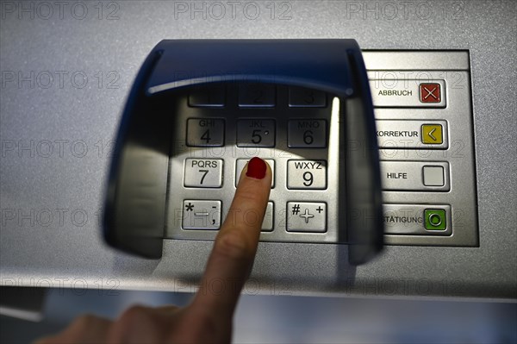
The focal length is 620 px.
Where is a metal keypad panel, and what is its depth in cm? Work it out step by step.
Position in the image: (314, 154)
Edge pixels: (171, 165), (471, 144)
Size in pixels = sqrt((471 - 171)^2 + (165 - 144)^2) = 301 px
Real size: about 13.1 cm
Depth = focal length * real size / size in pixels = 620 * 13.1 / 301 = 27.0 cm
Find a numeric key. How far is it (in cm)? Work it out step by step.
Position in the image: (307, 174)
Edge pixels: (287, 174), (326, 174)
Size in pixels = 326 - 287 = 39 px
Real size: about 1.7 cm
Depth = focal length * real size / size in pixels = 620 * 1.7 / 39 = 27.0 cm
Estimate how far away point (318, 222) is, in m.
0.265
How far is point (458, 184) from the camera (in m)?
0.265
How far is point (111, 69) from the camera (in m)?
0.285
